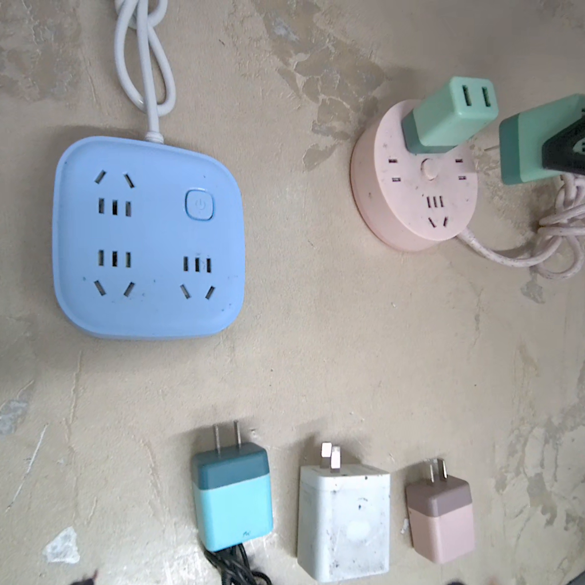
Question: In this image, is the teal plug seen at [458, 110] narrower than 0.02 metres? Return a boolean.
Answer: false

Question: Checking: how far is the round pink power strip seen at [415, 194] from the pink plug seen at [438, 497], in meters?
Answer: around 0.205 metres

